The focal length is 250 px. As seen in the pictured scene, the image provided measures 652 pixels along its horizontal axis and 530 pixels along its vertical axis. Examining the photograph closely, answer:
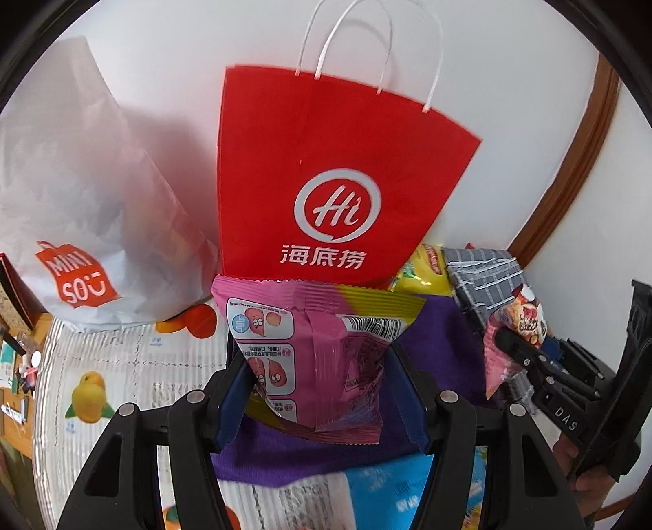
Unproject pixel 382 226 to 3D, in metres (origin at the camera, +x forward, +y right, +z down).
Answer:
(0.258, 0.066, -0.060)

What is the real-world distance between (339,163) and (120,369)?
0.32 m

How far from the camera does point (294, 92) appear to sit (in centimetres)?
14.0

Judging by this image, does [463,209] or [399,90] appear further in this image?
[463,209]

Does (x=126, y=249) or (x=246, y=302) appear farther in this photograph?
(x=126, y=249)

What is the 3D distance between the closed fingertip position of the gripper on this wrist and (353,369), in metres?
0.03

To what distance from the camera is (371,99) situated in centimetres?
15.0

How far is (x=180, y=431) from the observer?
53 mm

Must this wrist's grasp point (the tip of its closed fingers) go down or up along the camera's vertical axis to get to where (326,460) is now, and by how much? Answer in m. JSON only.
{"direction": "down", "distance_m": 0.128}

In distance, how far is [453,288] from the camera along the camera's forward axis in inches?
15.44

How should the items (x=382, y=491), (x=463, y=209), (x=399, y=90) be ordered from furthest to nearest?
(x=463, y=209) → (x=399, y=90) → (x=382, y=491)

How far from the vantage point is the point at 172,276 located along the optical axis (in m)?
0.23

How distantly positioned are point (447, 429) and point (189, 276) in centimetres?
27.9

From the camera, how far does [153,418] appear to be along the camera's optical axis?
61 mm

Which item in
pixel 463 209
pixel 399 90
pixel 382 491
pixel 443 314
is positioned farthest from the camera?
pixel 463 209

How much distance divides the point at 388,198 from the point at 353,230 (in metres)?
0.05

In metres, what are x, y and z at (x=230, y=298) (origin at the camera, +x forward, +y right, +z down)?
(0.100, -0.038, 0.006)

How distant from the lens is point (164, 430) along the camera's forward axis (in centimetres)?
5.8

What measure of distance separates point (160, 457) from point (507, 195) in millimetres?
704

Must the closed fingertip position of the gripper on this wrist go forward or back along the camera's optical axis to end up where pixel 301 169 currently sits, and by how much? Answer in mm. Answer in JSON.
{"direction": "forward", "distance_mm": 64}

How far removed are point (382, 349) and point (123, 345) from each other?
29.5 centimetres

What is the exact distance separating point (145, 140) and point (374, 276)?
0.34 m

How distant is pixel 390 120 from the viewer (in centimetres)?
16.5

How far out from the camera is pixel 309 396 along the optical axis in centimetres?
10.0

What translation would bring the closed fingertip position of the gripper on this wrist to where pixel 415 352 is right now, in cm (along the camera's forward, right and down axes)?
(18.9, 12.9, 6.0)

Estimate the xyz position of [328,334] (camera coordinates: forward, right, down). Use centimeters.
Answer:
(10.0, 0.3, 2.1)

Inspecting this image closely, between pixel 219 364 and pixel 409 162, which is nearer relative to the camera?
pixel 409 162
